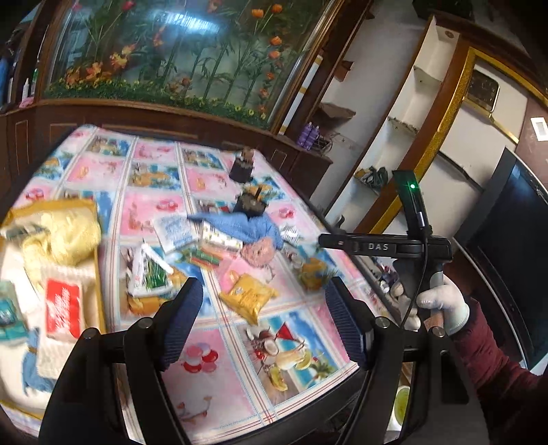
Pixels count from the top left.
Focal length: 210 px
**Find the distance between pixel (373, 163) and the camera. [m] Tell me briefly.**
Along the camera's viewing axis, pixel (373, 163) is 1.361 meters out.

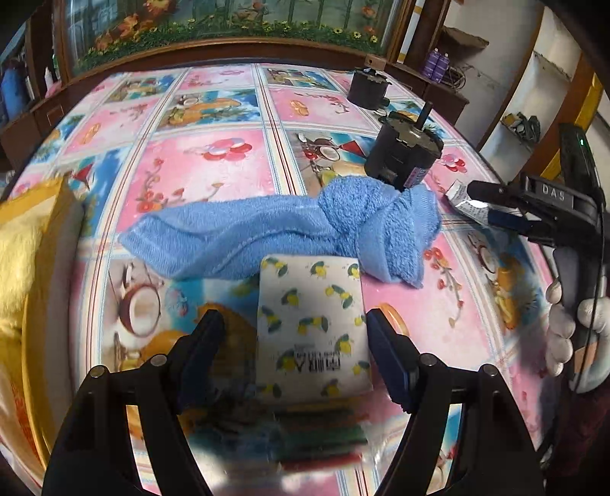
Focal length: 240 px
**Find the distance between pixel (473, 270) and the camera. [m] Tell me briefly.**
Along the camera's viewing axis, pixel (473, 270) is 0.173 meters out.

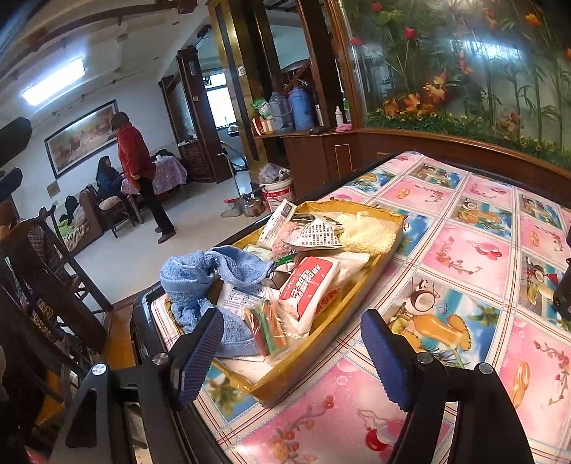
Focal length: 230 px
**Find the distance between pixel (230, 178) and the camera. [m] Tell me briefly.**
Along the camera's viewing axis, pixel (230, 178) is 3.872 meters out.

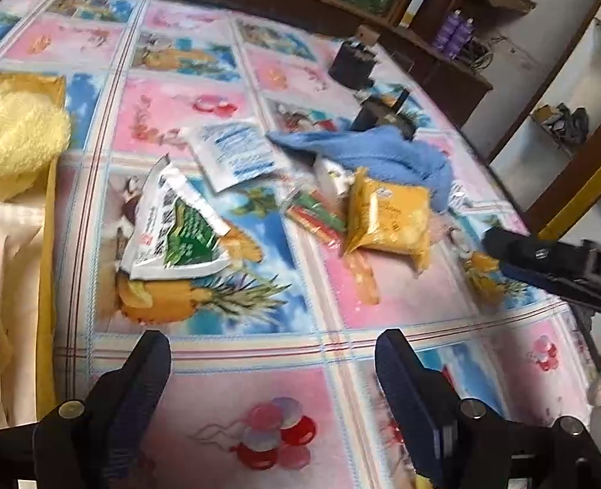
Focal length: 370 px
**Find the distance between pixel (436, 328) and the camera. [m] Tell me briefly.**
Along the camera's viewing axis, pixel (436, 328) is 0.268 meters out.

